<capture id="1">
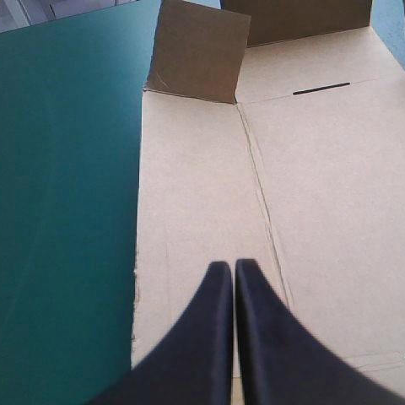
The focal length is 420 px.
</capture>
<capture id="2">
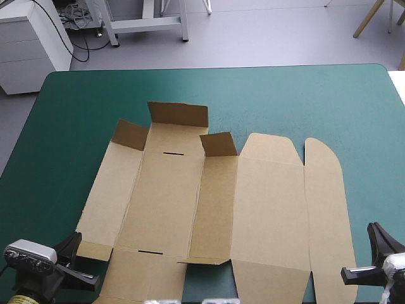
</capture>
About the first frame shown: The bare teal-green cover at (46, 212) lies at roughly 367 mm from the camera.
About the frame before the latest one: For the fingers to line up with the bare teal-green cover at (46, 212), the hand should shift 158 mm to the left.
